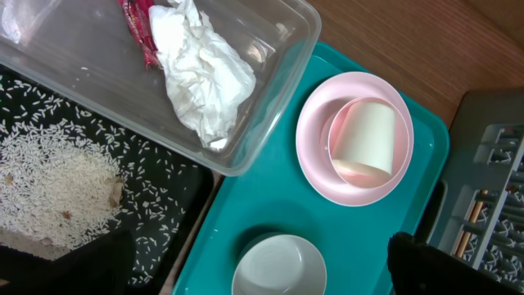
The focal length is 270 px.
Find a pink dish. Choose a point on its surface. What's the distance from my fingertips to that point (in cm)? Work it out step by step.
Where the fingertips would meet: pixel (260, 242), depth ~ 9.5 cm
Pink dish: pixel (352, 85), depth ~ 37.7 cm
Ahead = object depth - fingertip depth = 37.7 - 9.5 = 28.2 cm
Right of the fingertips ~ 12.8 cm
Down from the fingertips ~ -12.3 cm
Straight-line distance = sqrt(ahead**2 + right**2 + down**2) = sqrt(28.2**2 + 12.8**2 + (-12.3)**2) = 33.3 cm
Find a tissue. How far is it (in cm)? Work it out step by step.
Location: (210, 77)
Edge pixels: (149, 15), (236, 118)
Apparent span = sqrt((236 - 149)**2 + (118 - 15)**2) = 135 px
True span ~ 14.2 cm
Depth = focal length * true span / apparent span = 270 * 14.2 / 135 = 28.4 cm
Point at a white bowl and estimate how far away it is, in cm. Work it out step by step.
Location: (281, 267)
Edge pixels: (238, 264), (324, 264)
Apparent span = 324 - 238 = 86 px
True span ~ 11.4 cm
Depth = focal length * true span / apparent span = 270 * 11.4 / 86 = 35.8 cm
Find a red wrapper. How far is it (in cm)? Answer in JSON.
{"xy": [142, 38], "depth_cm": 27.7}
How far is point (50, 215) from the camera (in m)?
0.30
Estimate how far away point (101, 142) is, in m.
0.31
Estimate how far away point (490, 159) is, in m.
0.37
